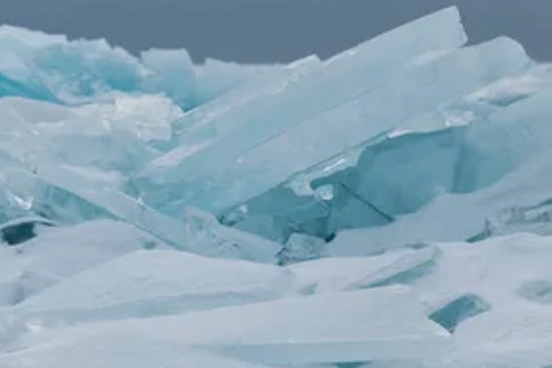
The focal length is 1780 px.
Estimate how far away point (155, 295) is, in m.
5.323
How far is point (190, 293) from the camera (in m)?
5.326
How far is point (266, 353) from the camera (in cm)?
464.8
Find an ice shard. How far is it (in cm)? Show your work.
Location: (299, 330)
Opposite edges: (28, 337), (442, 330)
Size in the image = √((442 - 28)² + (337 - 330)²) = 414 px
True size ≈ 110.0 cm
Depth = focal length × true size / size in the image = 1780 × 110.0 / 414 = 472.9 cm
